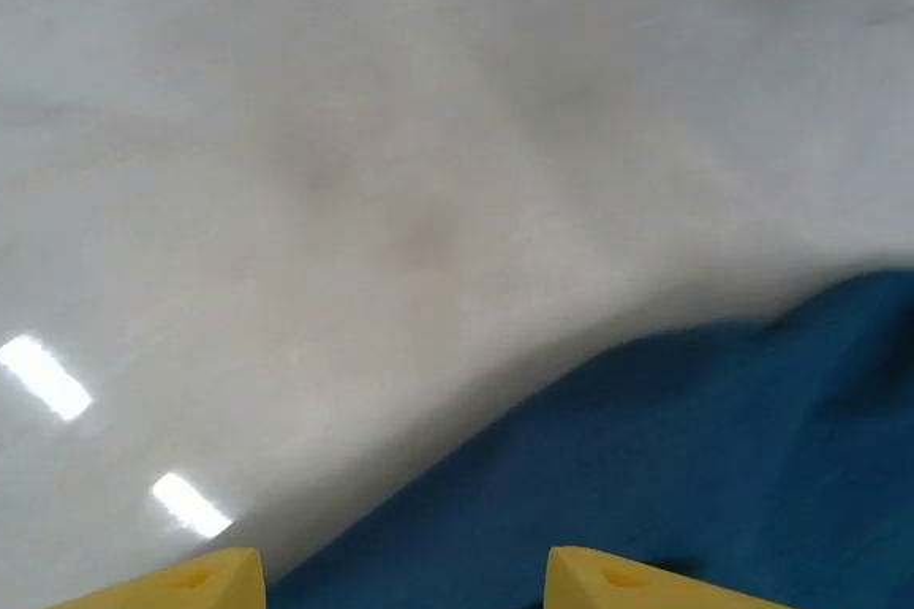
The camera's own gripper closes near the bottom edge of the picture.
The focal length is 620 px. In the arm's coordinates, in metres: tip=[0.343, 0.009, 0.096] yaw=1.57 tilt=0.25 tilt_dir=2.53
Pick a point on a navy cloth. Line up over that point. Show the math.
Navy cloth: at (740, 451)
Where the gripper would land: (361, 408)
Gap right in the picture ≈ 0.106 m
Gap up in the picture ≈ -0.016 m
Picture right, in the arm's axes = (cos(yaw), sin(yaw)) = (cos(1.57), sin(1.57)) = (0.001, 1.000)
Picture up, in the arm's axes = (-sin(yaw), cos(yaw)) = (-1.000, 0.001)
Move = gap right × picture right + gap up × picture up = 0.106 × (0.001, 1.000) + (-0.016) × (-1.000, 0.001) = (0.016, 0.106) m
Target = tip + move = (0.343, 0.009) + (0.016, 0.106) = (0.359, 0.115) m
Distance to move = √(0.016² + 0.106²) = 0.107 m
Lined up before moving (within 0.02 m)? 0.107 ≥ 0.02, so no
